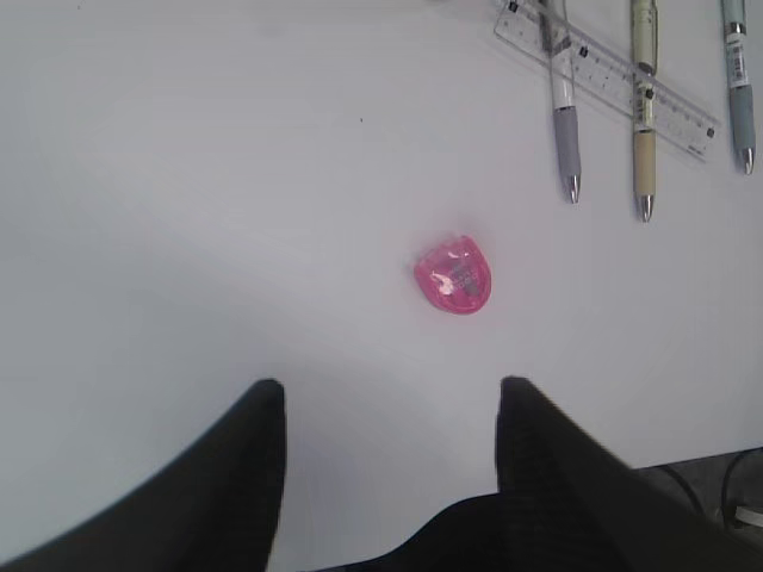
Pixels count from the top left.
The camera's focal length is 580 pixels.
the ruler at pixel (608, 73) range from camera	35.4 cm.
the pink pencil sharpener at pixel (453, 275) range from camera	31.9 cm.
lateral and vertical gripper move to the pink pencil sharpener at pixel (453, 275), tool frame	Right: 3.5 cm, down: 4.6 cm.
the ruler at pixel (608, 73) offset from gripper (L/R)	Right: 13.1 cm.
